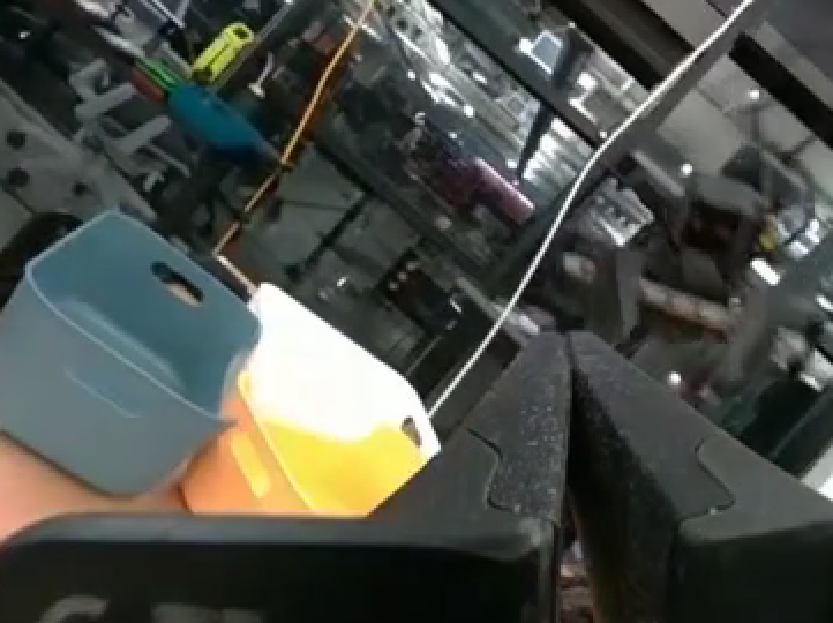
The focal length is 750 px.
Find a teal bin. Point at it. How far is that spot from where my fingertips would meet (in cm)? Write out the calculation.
Where the fingertips would meet: pixel (558, 362), depth ≈ 11.0 cm
Teal bin: pixel (84, 398), depth ≈ 40.3 cm
Ahead = object depth - fingertip depth = 40.3 - 11.0 = 29.3 cm
Right of the fingertips ≈ -23.0 cm
Down from the fingertips ≈ 7.1 cm
Straight-line distance = √(ahead² + right² + down²) = √(29.3² + (-23.0)² + 7.1²) = 37.9 cm
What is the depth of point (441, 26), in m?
3.477
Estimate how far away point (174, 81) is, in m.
2.072
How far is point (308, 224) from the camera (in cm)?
356.2
